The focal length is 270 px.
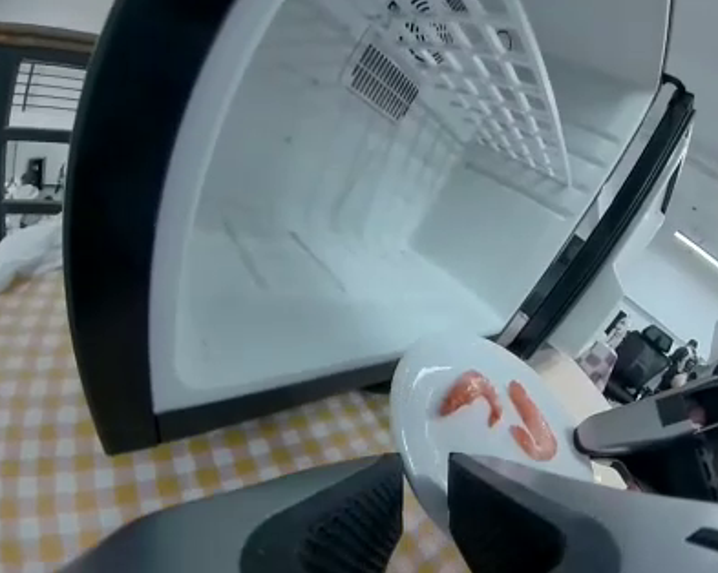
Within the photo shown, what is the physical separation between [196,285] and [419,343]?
0.122m

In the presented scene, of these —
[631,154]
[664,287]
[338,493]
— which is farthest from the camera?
[664,287]

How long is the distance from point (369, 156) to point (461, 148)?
16.6 cm

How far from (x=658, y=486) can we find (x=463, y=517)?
0.152 metres

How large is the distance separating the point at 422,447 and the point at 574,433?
110 millimetres

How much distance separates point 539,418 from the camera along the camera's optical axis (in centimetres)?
14.2

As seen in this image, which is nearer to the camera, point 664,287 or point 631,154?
point 631,154

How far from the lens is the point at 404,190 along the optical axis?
1.271ft

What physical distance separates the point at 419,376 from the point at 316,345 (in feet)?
0.192

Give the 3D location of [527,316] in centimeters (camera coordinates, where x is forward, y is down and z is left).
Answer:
(33.5, 3.9, -23.1)

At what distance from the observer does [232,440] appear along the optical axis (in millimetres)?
145

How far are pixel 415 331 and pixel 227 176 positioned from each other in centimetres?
22.1

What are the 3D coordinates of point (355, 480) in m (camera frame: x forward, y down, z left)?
(0.082, 0.066, 0.004)

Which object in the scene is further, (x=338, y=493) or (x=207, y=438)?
(x=207, y=438)

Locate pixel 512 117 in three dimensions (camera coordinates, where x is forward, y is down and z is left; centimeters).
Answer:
(23.3, -17.8, -14.6)

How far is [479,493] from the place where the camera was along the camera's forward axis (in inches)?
2.92

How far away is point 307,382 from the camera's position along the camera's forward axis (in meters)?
0.137

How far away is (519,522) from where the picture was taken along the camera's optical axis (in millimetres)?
54

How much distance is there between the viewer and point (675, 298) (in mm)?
3046

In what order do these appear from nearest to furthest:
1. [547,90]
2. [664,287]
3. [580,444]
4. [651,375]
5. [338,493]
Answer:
[338,493], [580,444], [547,90], [651,375], [664,287]

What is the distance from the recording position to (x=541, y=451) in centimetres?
12.3

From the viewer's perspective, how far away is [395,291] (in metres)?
0.260
